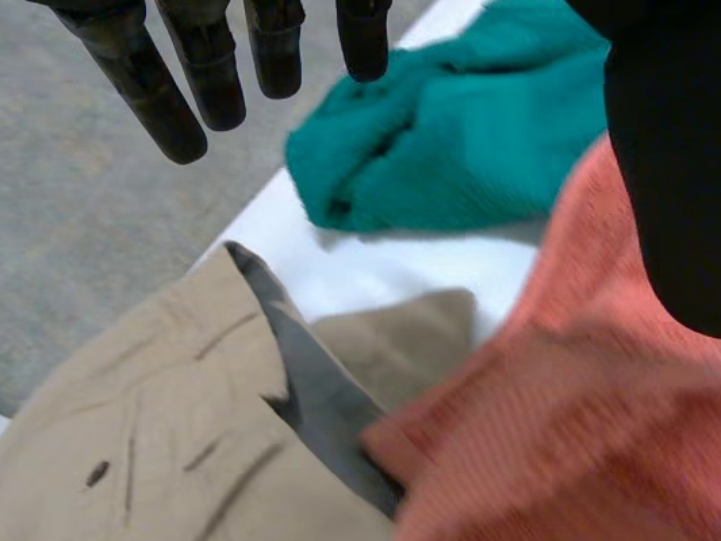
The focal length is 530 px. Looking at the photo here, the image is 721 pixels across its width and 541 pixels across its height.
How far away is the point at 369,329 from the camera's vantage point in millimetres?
300

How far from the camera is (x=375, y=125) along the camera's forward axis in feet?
1.179

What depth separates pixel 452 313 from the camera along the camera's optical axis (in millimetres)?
270

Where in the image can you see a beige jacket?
[122, 469]

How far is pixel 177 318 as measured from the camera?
371 mm

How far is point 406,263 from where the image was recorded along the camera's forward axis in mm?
335

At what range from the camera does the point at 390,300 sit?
32.3 cm

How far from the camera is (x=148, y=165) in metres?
0.546

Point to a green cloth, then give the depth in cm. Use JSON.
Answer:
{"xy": [459, 130], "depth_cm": 29.6}

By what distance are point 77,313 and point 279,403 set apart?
38.9 cm

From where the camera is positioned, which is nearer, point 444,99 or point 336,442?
point 336,442

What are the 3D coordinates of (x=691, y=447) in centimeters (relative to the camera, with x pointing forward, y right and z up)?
(15.7, 10.2, -5.4)

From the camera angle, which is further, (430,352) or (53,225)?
(53,225)

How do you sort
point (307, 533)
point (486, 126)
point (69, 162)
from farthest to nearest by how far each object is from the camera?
point (69, 162)
point (486, 126)
point (307, 533)

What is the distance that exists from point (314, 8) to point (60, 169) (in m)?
0.310

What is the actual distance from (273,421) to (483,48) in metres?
0.272

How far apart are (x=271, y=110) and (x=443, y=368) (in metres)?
0.425

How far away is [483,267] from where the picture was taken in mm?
289

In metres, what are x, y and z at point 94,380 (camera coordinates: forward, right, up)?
(0.370, -0.184, -0.077)
